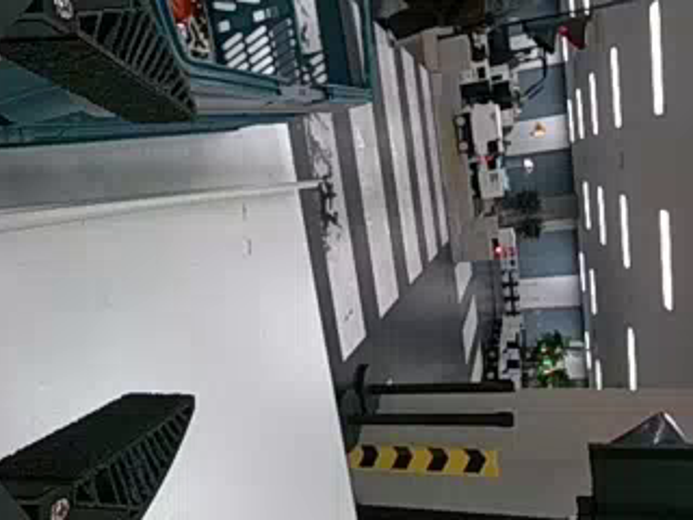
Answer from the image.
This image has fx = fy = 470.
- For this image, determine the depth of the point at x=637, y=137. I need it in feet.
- Roughly 21.1 feet.
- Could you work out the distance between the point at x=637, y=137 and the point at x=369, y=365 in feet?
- Straight line: 19.1 feet.
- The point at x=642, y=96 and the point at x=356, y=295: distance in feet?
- Estimated: 18.1 feet.
